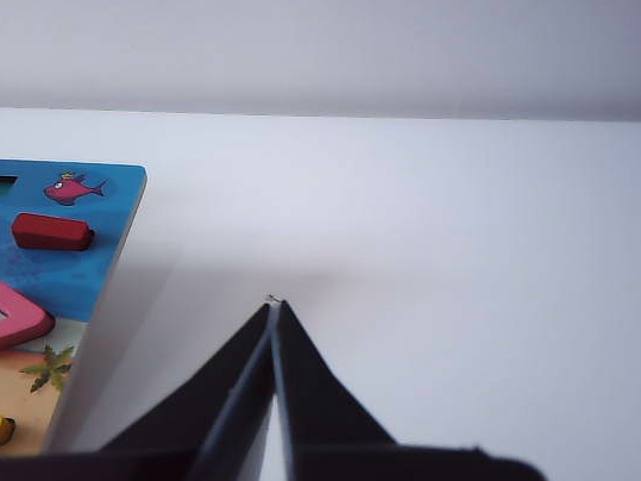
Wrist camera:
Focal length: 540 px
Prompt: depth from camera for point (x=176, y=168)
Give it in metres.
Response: 0.429 metres, roughly.

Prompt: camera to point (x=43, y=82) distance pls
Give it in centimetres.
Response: That's 54.9 centimetres.

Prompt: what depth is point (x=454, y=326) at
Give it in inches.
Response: 11.1 inches or so.

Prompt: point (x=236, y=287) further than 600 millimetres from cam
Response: No

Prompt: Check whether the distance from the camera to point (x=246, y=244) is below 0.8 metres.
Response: Yes

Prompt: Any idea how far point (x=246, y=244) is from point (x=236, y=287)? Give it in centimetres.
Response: It comes to 4.4 centimetres.

